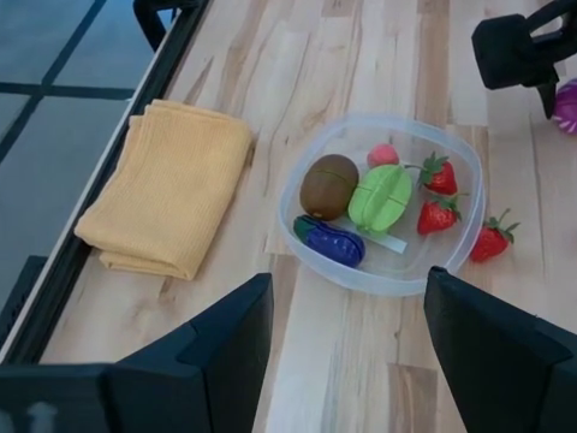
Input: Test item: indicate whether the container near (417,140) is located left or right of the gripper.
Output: right
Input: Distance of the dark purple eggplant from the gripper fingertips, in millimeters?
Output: 233
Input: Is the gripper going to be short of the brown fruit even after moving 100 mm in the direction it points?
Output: Yes.
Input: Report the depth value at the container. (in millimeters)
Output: 384
